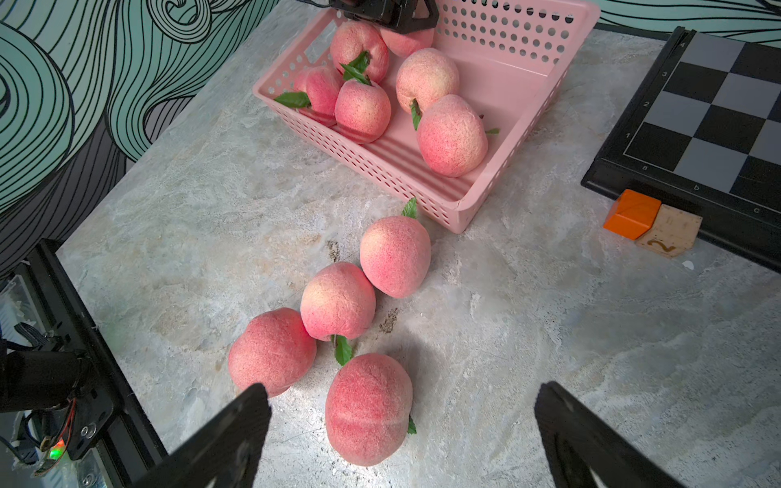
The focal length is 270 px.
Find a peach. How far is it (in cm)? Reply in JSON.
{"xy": [370, 392], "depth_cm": 21.7}
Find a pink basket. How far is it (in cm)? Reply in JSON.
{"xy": [511, 46], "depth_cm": 35.5}
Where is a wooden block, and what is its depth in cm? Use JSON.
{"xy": [671, 236], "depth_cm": 23.5}
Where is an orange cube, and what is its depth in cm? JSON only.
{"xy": [635, 209], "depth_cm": 24.9}
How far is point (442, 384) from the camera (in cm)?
26.6
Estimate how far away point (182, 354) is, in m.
0.352
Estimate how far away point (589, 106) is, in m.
0.328
